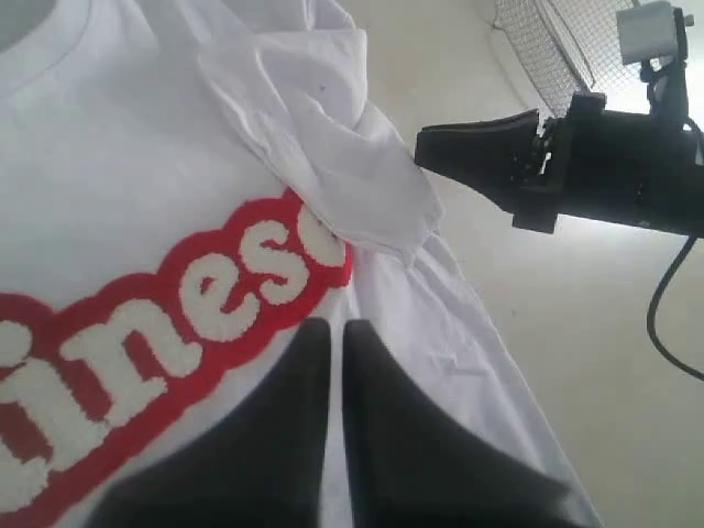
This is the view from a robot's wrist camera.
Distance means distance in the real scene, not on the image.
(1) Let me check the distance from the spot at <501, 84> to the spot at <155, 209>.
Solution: My estimate is 34.7 cm.
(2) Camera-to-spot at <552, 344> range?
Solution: That's 42.9 cm.
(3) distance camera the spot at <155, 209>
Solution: The camera is 25.2 cm from the spot at <155, 209>.
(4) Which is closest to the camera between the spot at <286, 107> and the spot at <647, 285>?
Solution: The closer one is the spot at <286, 107>.
